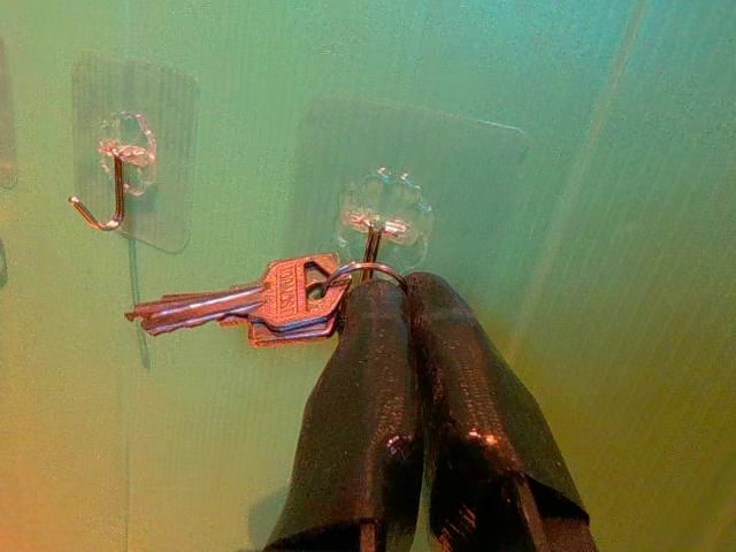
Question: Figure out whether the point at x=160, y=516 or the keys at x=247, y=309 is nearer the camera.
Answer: The keys at x=247, y=309.

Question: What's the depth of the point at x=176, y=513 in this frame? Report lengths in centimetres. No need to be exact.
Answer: Maybe 20 cm.

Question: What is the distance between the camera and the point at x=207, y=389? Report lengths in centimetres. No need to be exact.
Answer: The camera is 17 cm from the point at x=207, y=389.

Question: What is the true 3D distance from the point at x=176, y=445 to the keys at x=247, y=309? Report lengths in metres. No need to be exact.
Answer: Close to 0.10 m.

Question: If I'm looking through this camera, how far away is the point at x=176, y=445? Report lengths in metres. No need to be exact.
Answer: The point at x=176, y=445 sits about 0.18 m away.

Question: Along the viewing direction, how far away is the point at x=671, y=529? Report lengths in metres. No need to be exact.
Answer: The depth is 0.11 m.

